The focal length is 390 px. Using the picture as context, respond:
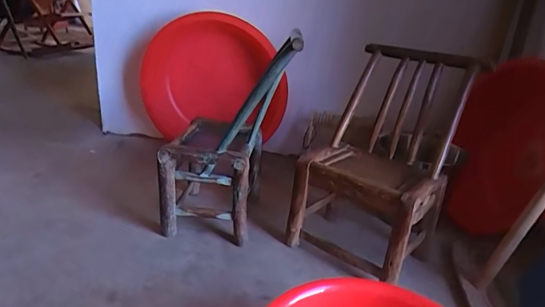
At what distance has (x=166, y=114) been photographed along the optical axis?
1.682 meters

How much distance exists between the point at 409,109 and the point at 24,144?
5.485 ft

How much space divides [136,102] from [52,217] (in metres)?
0.629

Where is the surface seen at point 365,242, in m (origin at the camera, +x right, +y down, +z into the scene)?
(0.328, 0.313, 1.388)

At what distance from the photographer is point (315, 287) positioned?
0.855 meters

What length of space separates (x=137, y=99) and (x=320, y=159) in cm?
91.3

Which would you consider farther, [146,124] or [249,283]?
[146,124]

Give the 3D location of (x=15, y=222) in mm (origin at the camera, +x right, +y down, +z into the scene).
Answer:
(-797, 214, 1225)

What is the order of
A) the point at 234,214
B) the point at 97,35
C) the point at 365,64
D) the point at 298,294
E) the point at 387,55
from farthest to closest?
1. the point at 97,35
2. the point at 365,64
3. the point at 387,55
4. the point at 234,214
5. the point at 298,294

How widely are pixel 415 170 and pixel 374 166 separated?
12.3cm

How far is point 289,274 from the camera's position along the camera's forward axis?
3.718 ft

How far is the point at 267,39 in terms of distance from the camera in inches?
54.96

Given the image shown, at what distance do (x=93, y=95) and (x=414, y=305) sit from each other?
2083 millimetres

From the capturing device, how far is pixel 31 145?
180.7cm

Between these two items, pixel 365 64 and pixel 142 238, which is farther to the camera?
pixel 365 64

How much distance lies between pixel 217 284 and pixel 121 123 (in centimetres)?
97.4

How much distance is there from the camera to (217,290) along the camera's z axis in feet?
3.457

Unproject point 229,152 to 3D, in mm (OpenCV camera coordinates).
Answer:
(-121, -4, 1103)

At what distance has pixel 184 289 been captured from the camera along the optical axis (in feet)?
3.419

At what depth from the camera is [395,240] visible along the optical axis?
102.8 centimetres

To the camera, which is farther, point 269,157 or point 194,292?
point 269,157

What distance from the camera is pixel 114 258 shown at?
1.133 meters

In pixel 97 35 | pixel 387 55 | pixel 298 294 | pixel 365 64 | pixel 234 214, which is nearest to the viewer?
pixel 298 294
